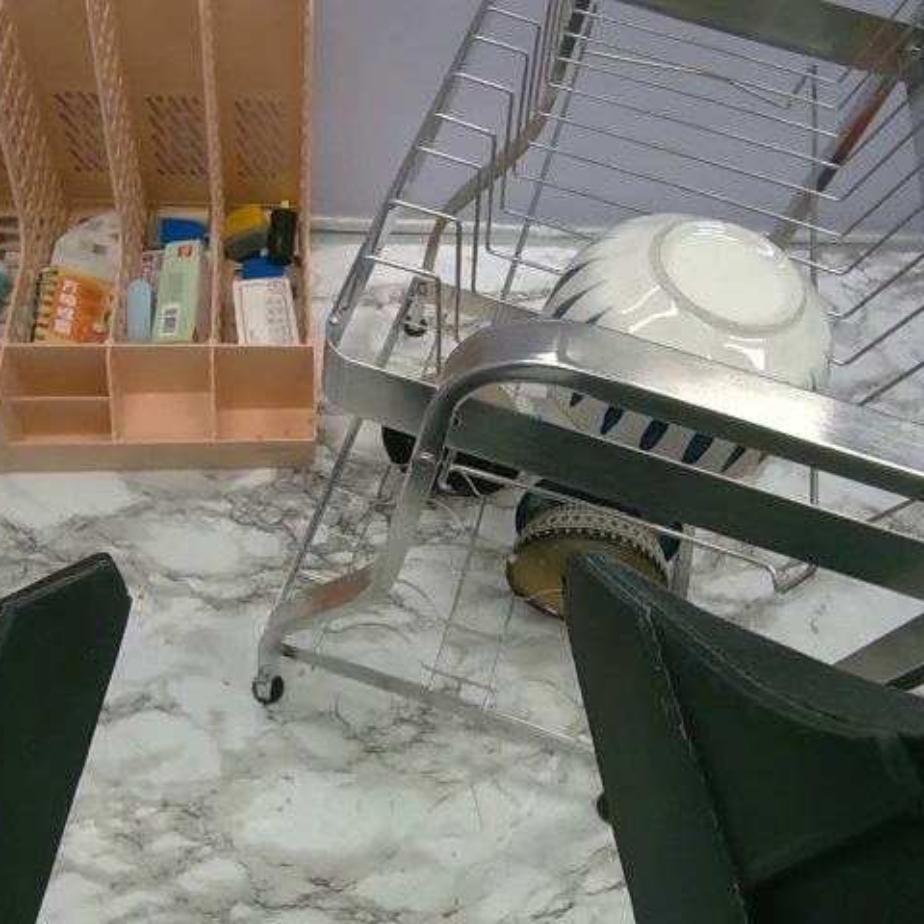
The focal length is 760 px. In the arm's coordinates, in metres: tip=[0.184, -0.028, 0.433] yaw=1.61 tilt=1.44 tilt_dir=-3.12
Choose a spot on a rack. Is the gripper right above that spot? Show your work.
Rack: at (347, 580)
Spot straight below the gripper: (305, 837)
Error right in the picture ≈ 0.014 m
Error up in the picture ≈ 0.091 m
Picture right, in the arm's axes = (cos(yaw), sin(yaw)) = (cos(1.61), sin(1.61)) = (-0.039, 0.999)
Picture up, in the arm's axes = (-sin(yaw), cos(yaw)) = (-0.999, -0.039)
Move = error right × picture right + error up × picture up = 0.014 × (-0.039, 0.999) + 0.091 × (-0.999, -0.039) = (-0.091, 0.010) m
Target = tip + move = (0.184, -0.028) + (-0.091, 0.010) = (0.093, -0.018) m
Distance to move = √((-0.091)² + 0.010²) = 0.092 m
Lined up (within 0.02 m)? 0.092 ≥ 0.02, so no
